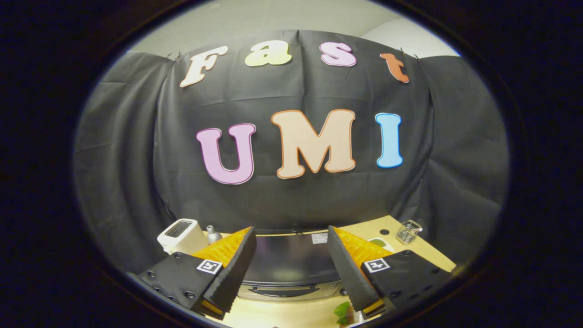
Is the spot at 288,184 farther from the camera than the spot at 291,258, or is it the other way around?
The spot at 288,184.
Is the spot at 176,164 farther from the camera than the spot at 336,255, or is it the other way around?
The spot at 176,164.
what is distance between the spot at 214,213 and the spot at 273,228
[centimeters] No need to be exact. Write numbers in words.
Thirty-three centimetres.
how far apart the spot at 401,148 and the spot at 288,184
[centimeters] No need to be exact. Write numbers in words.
Sixty-two centimetres.
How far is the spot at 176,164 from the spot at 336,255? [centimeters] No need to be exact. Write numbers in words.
Eighty-four centimetres.
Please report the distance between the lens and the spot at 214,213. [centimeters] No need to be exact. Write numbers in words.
Sixty-eight centimetres.
